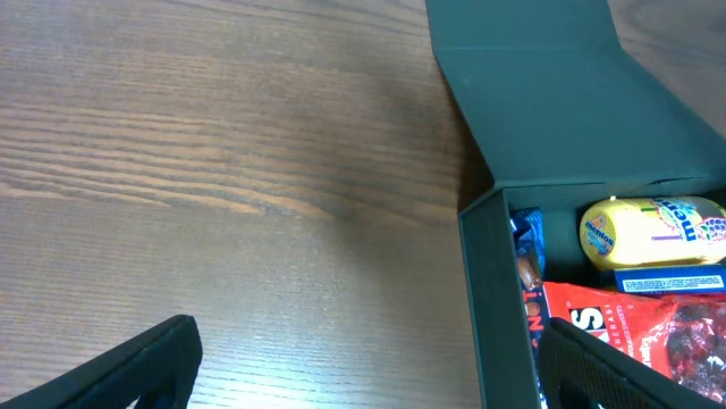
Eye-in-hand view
The lid seen at [579, 120]: how far in front of the fingers, along the direction the hand points?
A: 2.3 centimetres
B: 22.2 centimetres
C: 10.4 centimetres
D: 4.9 centimetres
B
The lid seen at [579, 120], left or right of the fingertips, and how much?
A: 17.0 centimetres left
B: 17.0 centimetres right
B
